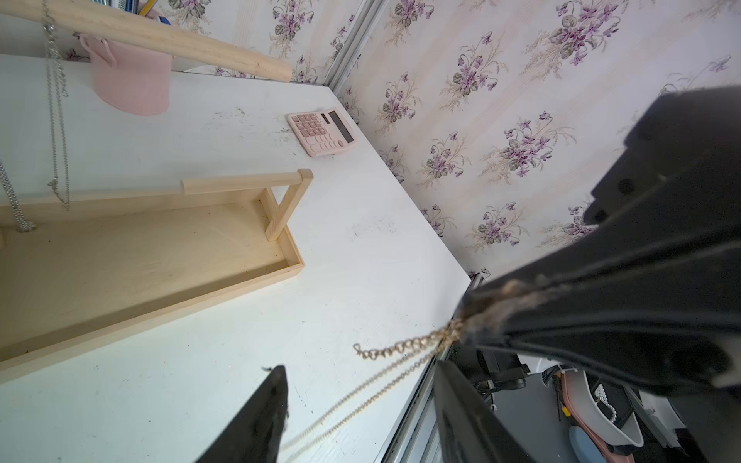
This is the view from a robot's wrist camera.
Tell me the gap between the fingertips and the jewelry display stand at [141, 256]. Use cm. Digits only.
35.3
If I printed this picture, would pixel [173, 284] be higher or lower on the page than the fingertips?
higher
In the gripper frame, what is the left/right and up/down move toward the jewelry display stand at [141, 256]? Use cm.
27.4 left, then 8.3 down
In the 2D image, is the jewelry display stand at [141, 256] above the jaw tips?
yes
